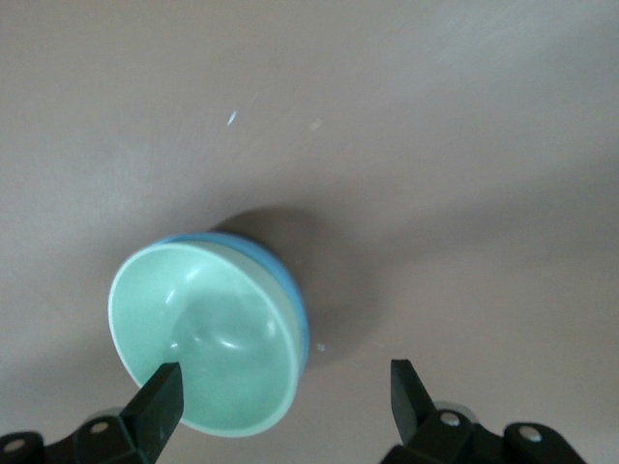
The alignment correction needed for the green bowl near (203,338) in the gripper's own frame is 6.7 cm to the left and 2.9 cm down.
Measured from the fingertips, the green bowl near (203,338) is 12.7 cm away.
